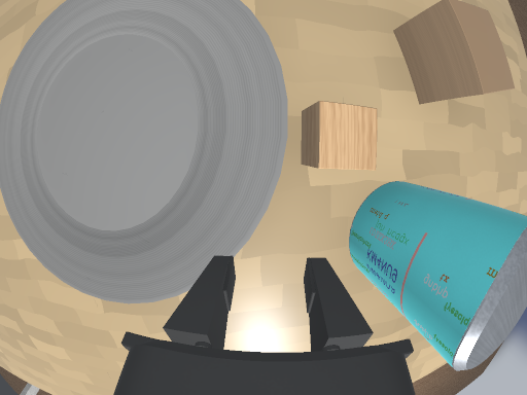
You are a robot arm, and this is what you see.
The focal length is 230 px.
The forward offset of the plate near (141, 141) from the gripper's fingertips along the gripper's axis is 0.04 meters.
Measured from the fingertips, the cube near (339, 136) is 0.07 meters away.
The fingertips would come level with pixel (458, 61) after a forward move of 0.04 meters.
